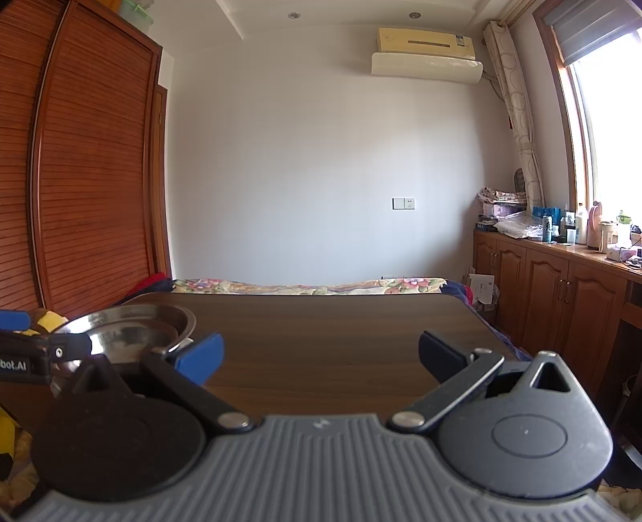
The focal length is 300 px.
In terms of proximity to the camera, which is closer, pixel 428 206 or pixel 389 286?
pixel 389 286

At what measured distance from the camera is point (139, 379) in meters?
0.07

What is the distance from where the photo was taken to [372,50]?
192.3cm

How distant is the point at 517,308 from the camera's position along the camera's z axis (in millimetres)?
1489

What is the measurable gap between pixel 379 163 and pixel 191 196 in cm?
152.7

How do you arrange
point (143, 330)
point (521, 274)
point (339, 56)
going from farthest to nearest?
point (339, 56) > point (521, 274) > point (143, 330)

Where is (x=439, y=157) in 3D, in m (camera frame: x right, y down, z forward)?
(0.895, -0.823, 2.058)

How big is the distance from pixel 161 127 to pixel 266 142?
0.97 m

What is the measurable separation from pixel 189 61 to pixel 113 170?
70.36 inches

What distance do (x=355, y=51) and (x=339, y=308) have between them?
2.31 metres

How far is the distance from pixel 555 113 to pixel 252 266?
8.257 feet

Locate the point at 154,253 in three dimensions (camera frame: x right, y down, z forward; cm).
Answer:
(-86.1, -6.0, 134.6)

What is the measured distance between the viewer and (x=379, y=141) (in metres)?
2.08

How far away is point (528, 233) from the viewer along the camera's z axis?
1426 millimetres

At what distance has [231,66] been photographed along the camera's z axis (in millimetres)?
2028

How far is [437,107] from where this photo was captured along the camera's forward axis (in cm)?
197.8

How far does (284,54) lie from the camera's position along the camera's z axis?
78.10 inches

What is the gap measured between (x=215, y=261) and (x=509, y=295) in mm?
2202

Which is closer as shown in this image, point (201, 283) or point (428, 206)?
point (201, 283)

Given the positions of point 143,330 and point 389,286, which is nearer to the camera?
point 143,330

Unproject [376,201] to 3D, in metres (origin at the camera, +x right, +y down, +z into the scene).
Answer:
(0.394, -0.474, 2.164)

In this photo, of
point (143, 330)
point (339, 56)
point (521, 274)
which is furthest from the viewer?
point (339, 56)

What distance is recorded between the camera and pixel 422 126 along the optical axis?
6.636ft
